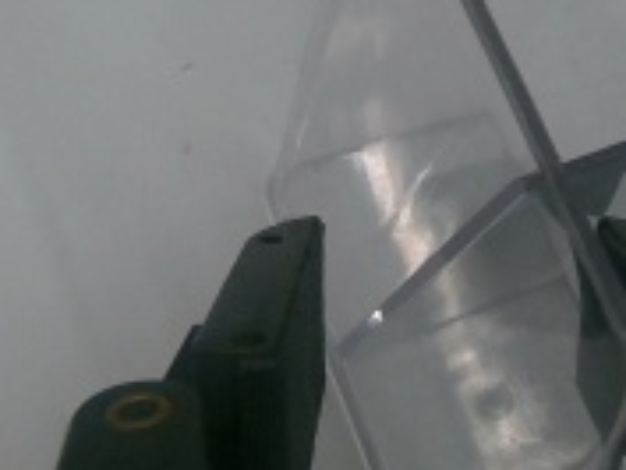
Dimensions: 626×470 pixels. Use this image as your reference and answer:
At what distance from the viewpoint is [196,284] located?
161mm

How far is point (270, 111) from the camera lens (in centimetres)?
17.6

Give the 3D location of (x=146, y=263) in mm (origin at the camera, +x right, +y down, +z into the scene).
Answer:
(-34, 6, 161)

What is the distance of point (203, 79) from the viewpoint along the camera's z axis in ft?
0.577

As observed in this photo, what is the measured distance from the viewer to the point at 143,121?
0.170 m

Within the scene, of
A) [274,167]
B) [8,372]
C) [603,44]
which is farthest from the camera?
[603,44]

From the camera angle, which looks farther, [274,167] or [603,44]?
[603,44]

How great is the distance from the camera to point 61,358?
0.152m

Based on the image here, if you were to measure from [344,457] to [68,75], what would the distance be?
10.0 centimetres

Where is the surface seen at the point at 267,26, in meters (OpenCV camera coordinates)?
(-0.010, -0.050, 0.183)

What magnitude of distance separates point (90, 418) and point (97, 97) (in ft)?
0.383

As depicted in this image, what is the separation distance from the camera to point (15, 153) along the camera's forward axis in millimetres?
163

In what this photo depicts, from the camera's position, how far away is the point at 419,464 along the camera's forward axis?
137mm

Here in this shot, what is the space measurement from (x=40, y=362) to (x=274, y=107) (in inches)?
2.88

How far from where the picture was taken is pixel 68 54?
0.563ft

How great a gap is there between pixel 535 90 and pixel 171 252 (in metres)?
0.100
